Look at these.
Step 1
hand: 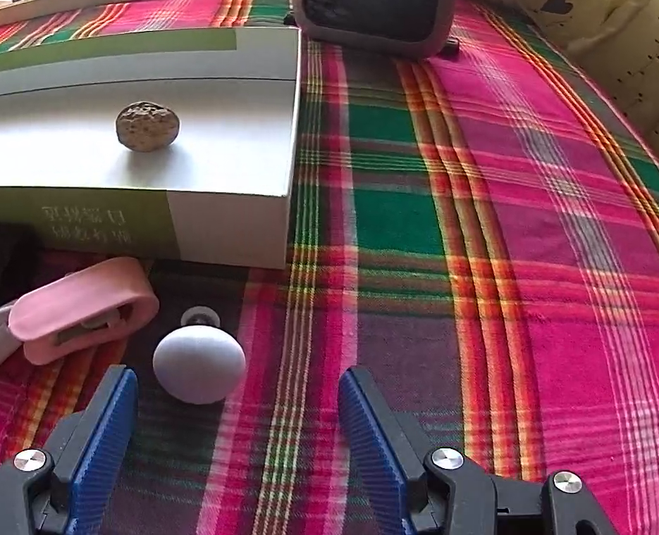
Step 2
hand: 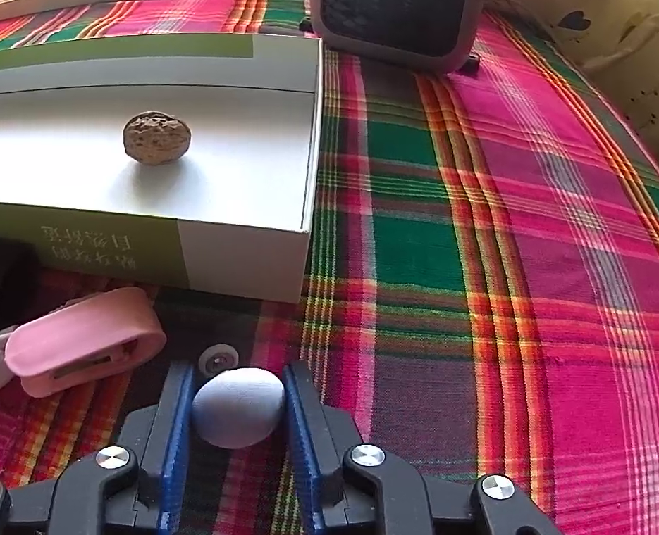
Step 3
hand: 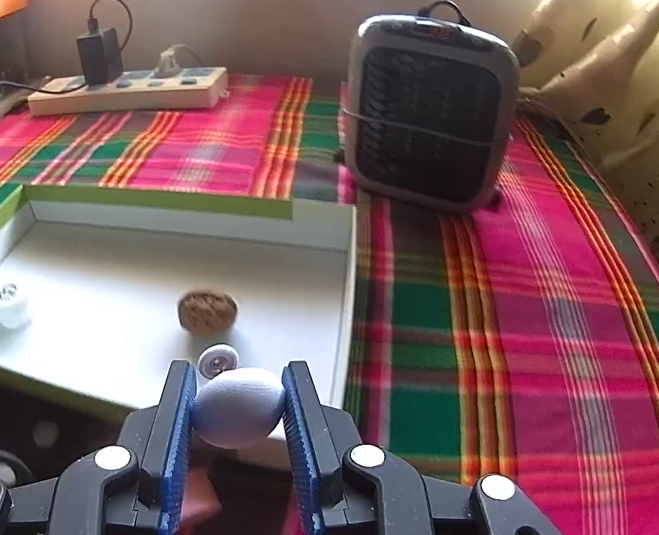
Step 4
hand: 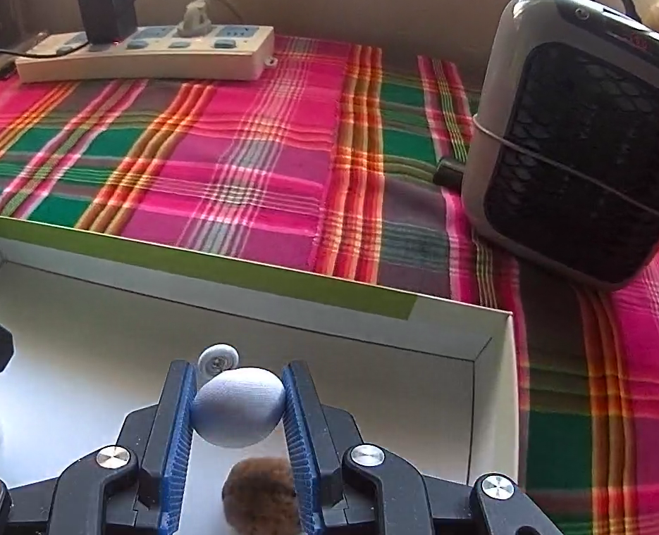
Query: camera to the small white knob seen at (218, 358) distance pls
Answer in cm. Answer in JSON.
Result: {"value_cm": 12.6}
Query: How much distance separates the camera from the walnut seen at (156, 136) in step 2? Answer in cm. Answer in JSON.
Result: {"value_cm": 16.4}
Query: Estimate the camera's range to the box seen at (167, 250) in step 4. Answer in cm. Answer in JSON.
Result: {"value_cm": 15.3}
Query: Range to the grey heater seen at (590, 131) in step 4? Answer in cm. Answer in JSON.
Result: {"value_cm": 15.3}
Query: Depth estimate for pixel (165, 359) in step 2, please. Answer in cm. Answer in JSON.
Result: {"value_cm": 12.6}
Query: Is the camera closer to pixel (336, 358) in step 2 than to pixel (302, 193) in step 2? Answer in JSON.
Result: {"value": true}
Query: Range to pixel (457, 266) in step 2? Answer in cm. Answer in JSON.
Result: {"value_cm": 16.7}
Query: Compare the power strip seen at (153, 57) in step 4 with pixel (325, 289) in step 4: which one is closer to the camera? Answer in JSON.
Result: {"value": "pixel (325, 289) in step 4"}
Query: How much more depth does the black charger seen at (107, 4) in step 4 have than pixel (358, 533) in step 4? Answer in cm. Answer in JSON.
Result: {"value_cm": 22.1}
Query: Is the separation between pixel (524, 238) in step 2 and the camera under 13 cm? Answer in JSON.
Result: {"value": false}
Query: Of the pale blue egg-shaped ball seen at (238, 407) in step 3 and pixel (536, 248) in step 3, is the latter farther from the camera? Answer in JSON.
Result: {"value": true}
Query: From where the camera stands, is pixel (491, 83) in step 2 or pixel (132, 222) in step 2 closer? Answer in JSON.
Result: {"value": "pixel (132, 222) in step 2"}
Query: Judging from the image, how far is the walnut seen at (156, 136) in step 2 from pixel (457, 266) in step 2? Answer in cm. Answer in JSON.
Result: {"value_cm": 13.3}
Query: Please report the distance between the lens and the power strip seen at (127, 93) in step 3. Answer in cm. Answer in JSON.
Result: {"value_cm": 41.7}
